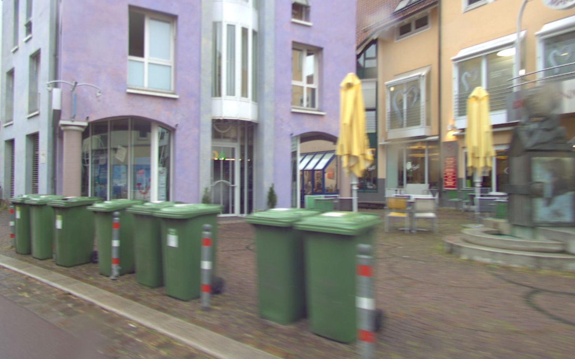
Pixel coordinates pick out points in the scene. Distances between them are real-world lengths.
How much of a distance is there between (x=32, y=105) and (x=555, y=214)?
15.6 meters

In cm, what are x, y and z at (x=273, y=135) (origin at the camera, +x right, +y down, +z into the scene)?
(-44, -131, 1186)

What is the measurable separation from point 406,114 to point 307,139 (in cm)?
611

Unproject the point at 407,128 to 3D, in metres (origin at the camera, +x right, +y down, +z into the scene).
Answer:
(5.67, -2.38, 18.79)

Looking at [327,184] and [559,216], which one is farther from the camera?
[327,184]

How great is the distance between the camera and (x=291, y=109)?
40.3 feet

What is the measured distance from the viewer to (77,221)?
5775mm

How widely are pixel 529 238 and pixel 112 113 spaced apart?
29.7 feet

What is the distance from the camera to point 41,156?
1213 centimetres

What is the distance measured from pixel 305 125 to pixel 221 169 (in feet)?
10.1

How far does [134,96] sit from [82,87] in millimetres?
1222

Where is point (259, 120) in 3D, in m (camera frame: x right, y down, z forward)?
(-0.91, -1.81, 11.98)

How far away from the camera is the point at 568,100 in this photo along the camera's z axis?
11700 mm

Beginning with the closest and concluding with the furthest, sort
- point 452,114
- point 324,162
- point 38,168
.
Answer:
point 38,168 → point 452,114 → point 324,162

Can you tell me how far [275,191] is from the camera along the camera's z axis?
11.8 meters

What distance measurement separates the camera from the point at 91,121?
30.1 feet

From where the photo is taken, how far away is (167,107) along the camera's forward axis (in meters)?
10.0

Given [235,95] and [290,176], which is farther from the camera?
[290,176]

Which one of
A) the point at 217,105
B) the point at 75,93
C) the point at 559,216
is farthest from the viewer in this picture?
the point at 217,105

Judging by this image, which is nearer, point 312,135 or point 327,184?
point 312,135

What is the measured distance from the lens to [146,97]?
972 centimetres

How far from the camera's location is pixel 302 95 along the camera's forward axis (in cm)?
1284

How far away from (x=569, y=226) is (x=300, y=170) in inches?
303
